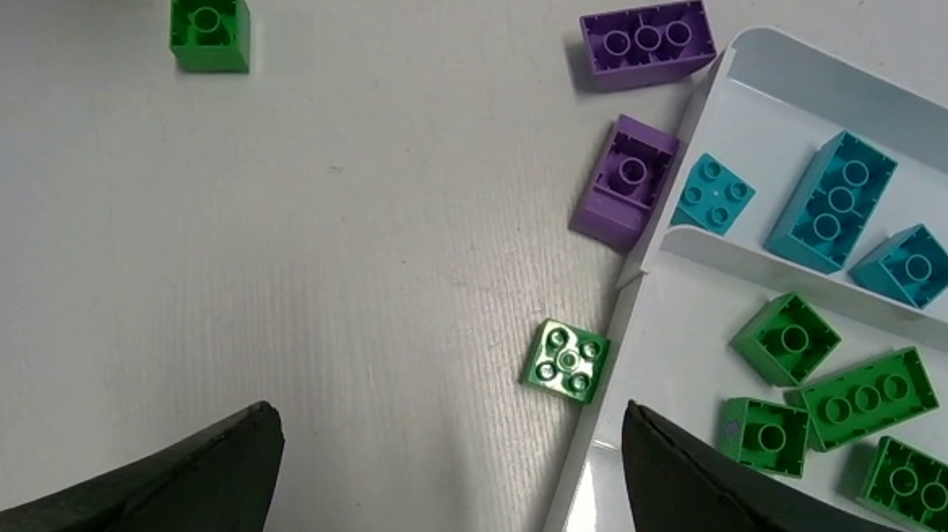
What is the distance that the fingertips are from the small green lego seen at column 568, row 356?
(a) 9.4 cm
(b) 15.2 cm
b
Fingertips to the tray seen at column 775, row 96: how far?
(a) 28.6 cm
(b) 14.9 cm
a
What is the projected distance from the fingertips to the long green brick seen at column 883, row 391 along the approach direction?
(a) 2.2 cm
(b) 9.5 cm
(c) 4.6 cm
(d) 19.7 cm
b
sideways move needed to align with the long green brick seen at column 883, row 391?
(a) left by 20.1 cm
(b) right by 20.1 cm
b
